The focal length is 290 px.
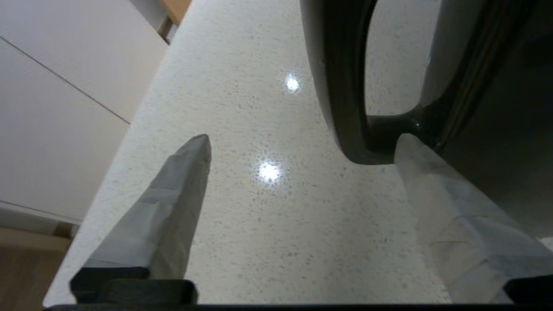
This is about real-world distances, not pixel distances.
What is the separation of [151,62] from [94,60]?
0.368 meters

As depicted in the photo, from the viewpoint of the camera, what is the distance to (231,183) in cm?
31.2

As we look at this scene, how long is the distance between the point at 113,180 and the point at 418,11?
425 mm

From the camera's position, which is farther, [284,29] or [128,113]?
[128,113]

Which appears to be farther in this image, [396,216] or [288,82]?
[288,82]

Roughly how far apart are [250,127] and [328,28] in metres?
0.238

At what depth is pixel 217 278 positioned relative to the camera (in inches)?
10.63

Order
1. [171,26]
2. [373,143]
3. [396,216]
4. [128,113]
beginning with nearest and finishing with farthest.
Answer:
[373,143]
[396,216]
[128,113]
[171,26]

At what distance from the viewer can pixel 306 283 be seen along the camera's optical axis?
0.241 meters

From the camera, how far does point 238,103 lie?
36.0 centimetres

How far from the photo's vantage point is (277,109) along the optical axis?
0.335 metres

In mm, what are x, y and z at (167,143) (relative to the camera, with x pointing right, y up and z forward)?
(-143, 16, 375)

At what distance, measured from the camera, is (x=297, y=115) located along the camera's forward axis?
1.053 ft

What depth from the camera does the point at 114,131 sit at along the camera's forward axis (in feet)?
5.041

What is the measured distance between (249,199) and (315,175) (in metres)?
0.072

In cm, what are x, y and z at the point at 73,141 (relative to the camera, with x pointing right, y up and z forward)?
(-95.5, 6.7, 134.3)

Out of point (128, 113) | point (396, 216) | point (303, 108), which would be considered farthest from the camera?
point (128, 113)

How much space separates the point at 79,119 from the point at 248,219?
1427 millimetres

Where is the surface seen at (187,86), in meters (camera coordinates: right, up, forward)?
(-0.126, 0.098, 0.409)

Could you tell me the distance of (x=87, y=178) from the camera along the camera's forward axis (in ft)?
4.640

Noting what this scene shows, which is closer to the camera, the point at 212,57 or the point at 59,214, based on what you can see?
the point at 212,57

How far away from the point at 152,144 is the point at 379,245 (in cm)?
30.4

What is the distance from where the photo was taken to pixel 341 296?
228mm
